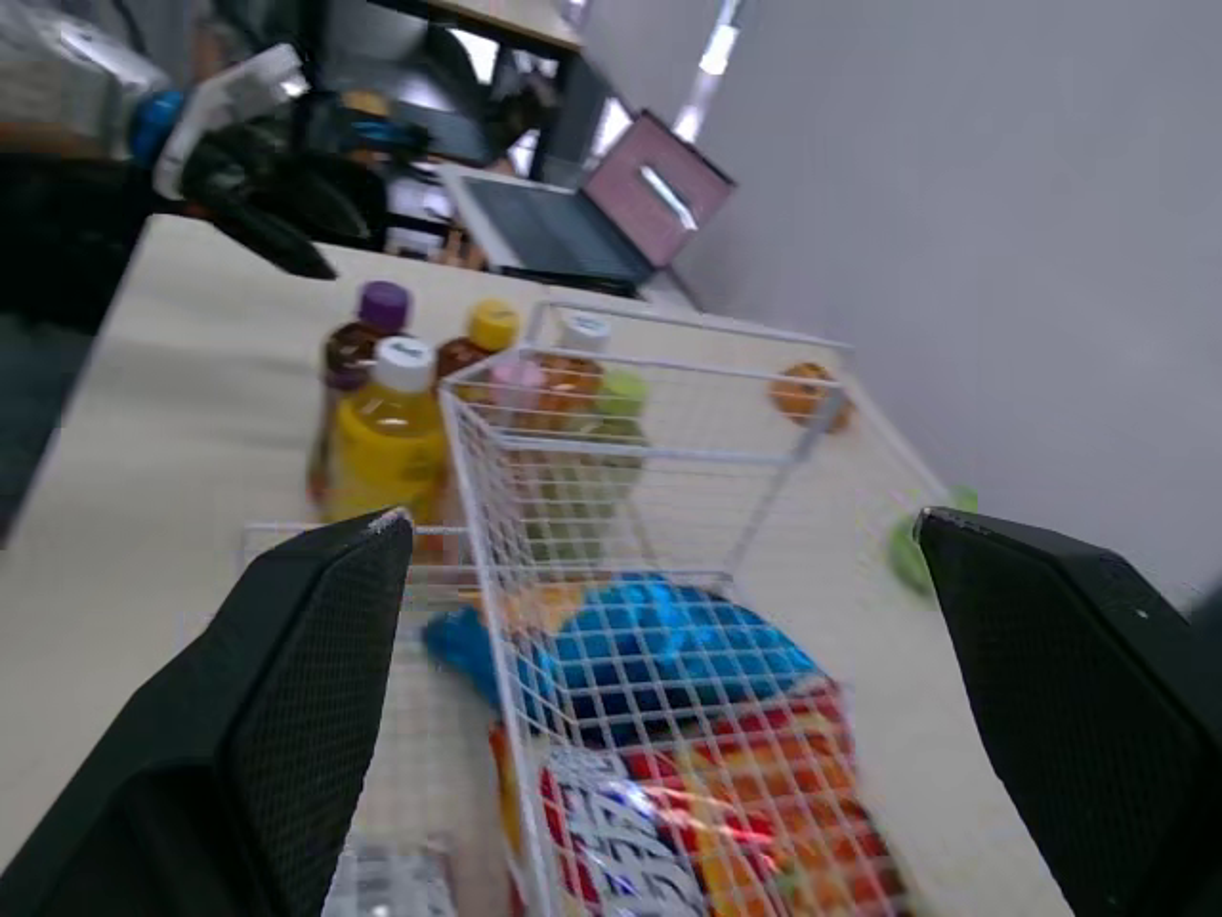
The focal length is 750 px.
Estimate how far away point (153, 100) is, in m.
0.410
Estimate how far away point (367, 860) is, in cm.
28.0
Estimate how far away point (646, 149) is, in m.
1.167
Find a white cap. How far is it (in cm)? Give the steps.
Position in the image: (405, 362)
Edges: (376, 361), (434, 368)
Apparent span = √((434 − 376)² + (368 − 361)²) = 58 px
Real span ≈ 2.9 cm
Distance from the camera = focal length × real span / apparent span = 750 × 2.9 / 58 = 37.5 cm
